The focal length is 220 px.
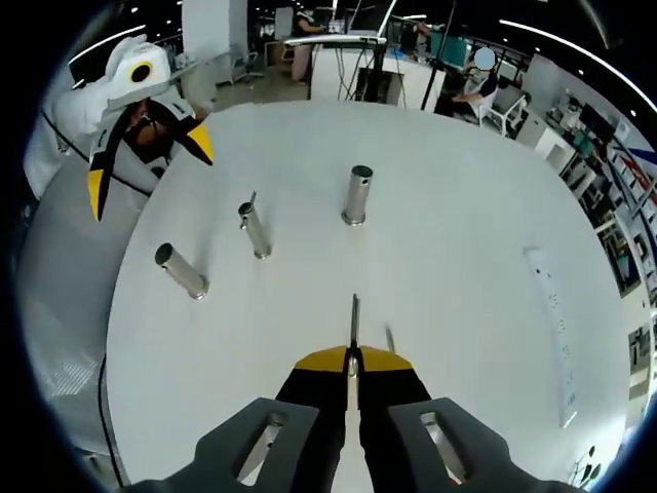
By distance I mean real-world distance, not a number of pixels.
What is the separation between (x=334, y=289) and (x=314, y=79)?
2.07 metres

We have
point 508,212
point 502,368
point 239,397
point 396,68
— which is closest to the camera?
point 239,397

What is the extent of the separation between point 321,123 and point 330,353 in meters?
0.39

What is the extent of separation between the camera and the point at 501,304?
0.20 meters

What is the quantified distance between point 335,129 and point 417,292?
310 millimetres

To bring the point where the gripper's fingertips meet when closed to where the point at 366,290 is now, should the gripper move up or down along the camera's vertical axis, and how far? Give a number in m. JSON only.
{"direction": "up", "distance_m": 0.027}

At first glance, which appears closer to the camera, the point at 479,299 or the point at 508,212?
the point at 479,299

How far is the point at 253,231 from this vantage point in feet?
0.55

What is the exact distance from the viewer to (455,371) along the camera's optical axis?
158 millimetres

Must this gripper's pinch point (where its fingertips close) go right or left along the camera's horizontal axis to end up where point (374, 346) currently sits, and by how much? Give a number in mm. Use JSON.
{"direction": "right", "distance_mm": 23}

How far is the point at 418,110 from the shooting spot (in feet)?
1.53

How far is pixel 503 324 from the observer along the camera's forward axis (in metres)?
0.18

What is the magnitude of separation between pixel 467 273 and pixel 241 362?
0.24 meters

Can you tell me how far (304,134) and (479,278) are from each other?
1.129 feet

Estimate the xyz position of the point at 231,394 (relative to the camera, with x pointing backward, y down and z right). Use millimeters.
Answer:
(-132, 117, -91)

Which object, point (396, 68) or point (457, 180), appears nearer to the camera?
point (457, 180)

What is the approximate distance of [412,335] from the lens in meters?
0.17

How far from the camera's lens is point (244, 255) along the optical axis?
0.20 metres

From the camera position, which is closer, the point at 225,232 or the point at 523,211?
the point at 225,232

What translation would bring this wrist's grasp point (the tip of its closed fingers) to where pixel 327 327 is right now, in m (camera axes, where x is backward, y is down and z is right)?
(-0.049, 0.002, -0.016)

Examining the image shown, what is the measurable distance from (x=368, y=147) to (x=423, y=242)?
191 mm

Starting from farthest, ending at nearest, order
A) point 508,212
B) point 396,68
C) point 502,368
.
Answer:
1. point 396,68
2. point 508,212
3. point 502,368

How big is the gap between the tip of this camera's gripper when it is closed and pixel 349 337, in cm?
4.7

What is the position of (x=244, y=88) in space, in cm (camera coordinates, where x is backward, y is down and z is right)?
(-248.9, -259.4, -155.3)

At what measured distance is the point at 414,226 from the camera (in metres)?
0.24

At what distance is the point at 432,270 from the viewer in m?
0.21

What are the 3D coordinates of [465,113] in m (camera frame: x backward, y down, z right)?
(-1.593, -1.380, 1.234)
